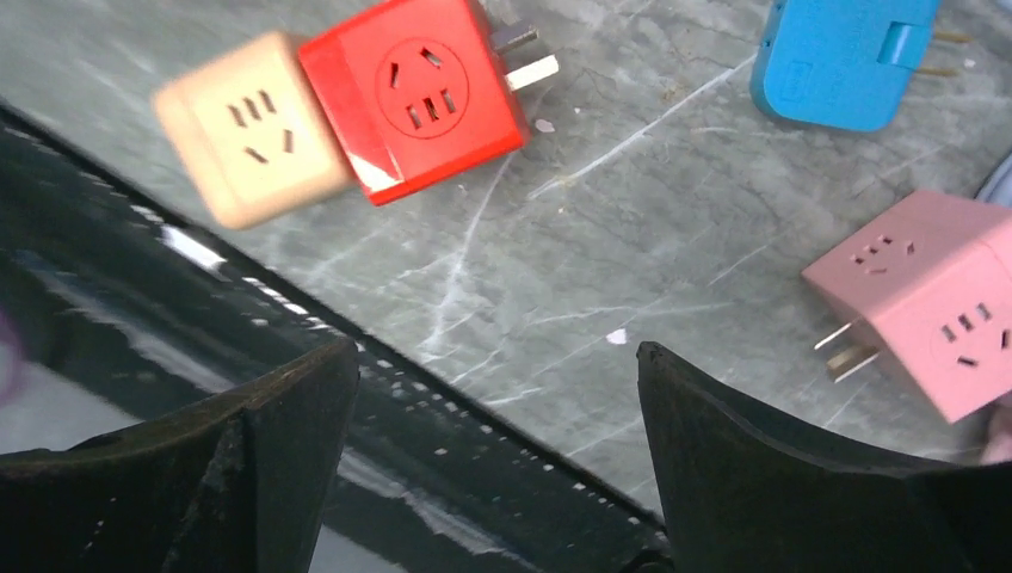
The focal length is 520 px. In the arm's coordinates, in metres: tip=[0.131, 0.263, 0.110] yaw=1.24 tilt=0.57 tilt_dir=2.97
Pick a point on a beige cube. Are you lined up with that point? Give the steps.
Beige cube: pixel (240, 114)
Spot straight below the gripper: (526, 257)
Offset right in the picture ~ -0.095 m
Offset up in the picture ~ 0.065 m
Picture right, in the arm's axes = (cos(yaw), sin(yaw)) = (cos(1.24), sin(1.24)) = (0.325, 0.946)
Picture up, in the arm's axes = (-sin(yaw), cos(yaw)) = (-0.946, 0.325)
Move = offset right * picture right + offset up * picture up = -0.095 * (0.325, 0.946) + 0.065 * (-0.946, 0.325) = (-0.092, -0.069) m
Goal = tip + move = (0.131, 0.263) + (-0.092, -0.069) = (0.039, 0.194) m
Length of the move = sqrt((-0.092)**2 + (-0.069)**2) = 0.115 m
Lined up (within 0.02 m)? 0.115 >= 0.02, so no
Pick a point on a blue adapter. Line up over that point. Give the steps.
Blue adapter: pixel (845, 47)
Spot straight below the gripper: (526, 257)
Offset right in the picture ~ 0.122 m
Offset up in the picture ~ 0.088 m
Picture right, in the arm's axes = (cos(yaw), sin(yaw)) = (cos(1.24), sin(1.24)) = (0.325, 0.946)
Picture up, in the arm's axes = (-sin(yaw), cos(yaw)) = (-0.946, 0.325)
Move = offset right * picture right + offset up * picture up = 0.122 * (0.325, 0.946) + 0.088 * (-0.946, 0.325) = (-0.044, 0.144) m
Goal = tip + move = (0.131, 0.263) + (-0.044, 0.144) = (0.087, 0.407) m
Length of the move = sqrt((-0.044)**2 + 0.144**2) = 0.151 m
Already lined up (within 0.02 m)? 0.151 >= 0.02, so no
